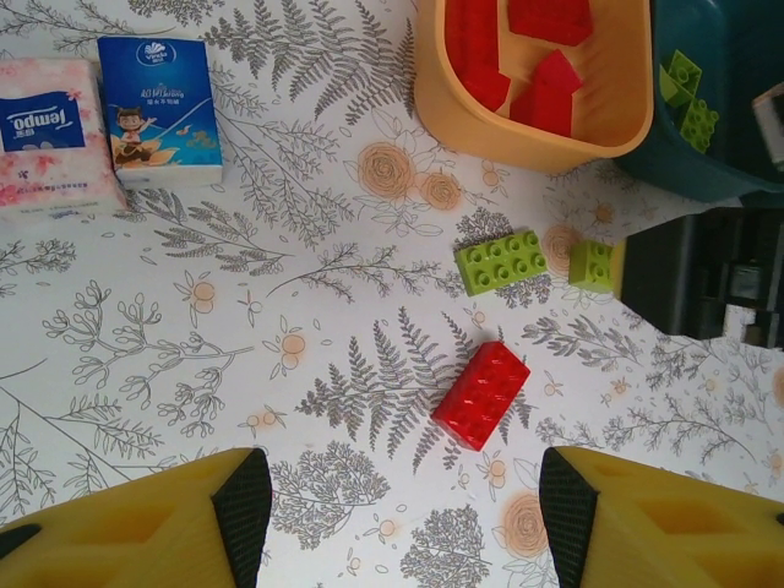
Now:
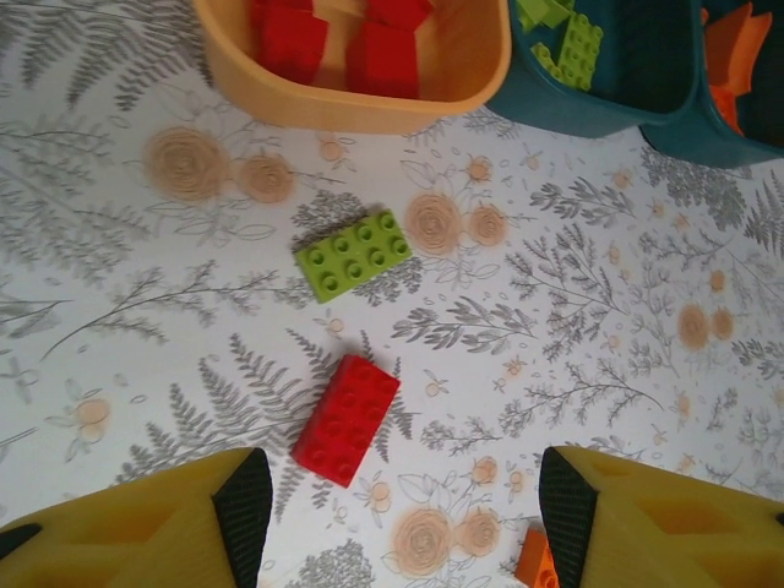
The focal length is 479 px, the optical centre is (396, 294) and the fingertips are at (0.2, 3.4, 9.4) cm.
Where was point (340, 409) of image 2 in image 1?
[480, 384]
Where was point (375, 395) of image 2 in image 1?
[509, 378]
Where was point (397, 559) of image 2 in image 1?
[505, 534]
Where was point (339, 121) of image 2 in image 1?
[505, 153]
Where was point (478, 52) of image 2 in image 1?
[622, 113]
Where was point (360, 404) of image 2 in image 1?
[496, 384]
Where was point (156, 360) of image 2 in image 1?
[343, 315]
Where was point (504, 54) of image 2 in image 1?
[648, 113]
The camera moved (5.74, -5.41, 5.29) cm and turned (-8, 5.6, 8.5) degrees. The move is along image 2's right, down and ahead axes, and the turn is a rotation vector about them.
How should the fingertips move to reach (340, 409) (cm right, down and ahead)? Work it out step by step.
In image 1: (480, 384)
Lens distortion: small
Without the rotation = (480, 384) rotated by (8, -5.6, -8.5) degrees = (439, 306)
Disparity in y = 306 - 409 = -103 px
Pixels from centre = 306 - 294 = 12 px
Depth = (focal length · move down - pixels from centre · move ahead) / disparity = (479 · (-5.41) - 12 · 5.29) / (-103) = (-2591.39 - 63.48) / (-103) = -2654.87 / (-103) = 25.8 cm
Right of the camera = (x - centre x) · depth / focal length = (340 - 396) · 25.8 / 479 = -3.0 cm
Down from the camera = (y - centre y) · depth / focal length = (409 - 294) · 25.8 / 479 = 6.2 cm
From the fingertips = (right, down, depth) - fingertips = (-3.0, 6.2, 25.8) - (0.2, 3.4, 9.4) = (-3.2, 2.8, 16.4) cm
If I closed now, would that point be between the fingertips? no
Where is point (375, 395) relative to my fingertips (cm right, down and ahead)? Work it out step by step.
In image 1: (509, 378)
Lens distortion: small
Without the rotation = (509, 378) rotated by (8, -5.6, -8.5) degrees = (465, 296)
Disparity in y = 296 - 395 = -99 px
Pixels from centre = 296 - 294 = 2 px
Depth = (focal length · move down - pixels from centre · move ahead) / disparity = (479 · (-5.41) - 2 · 5.29) / (-99) = (-2591.39 - 10.58) / (-99) = -2601.97 / (-99) = 26.3 cm
Right of the camera = (x - centre x) · depth / focal length = (375 - 396) · 26.3 / 479 = -1.2 cm
Down from the camera = (y - centre y) · depth / focal length = (395 - 294) · 26.3 / 479 = 5.5 cm
From the fingertips = (right, down, depth) - fingertips = (-1.2, 5.5, 26.3) - (0.2, 3.4, 9.4) = (-1.4, 2.1, 16.9) cm
If I closed now, would that point be between the fingertips? no
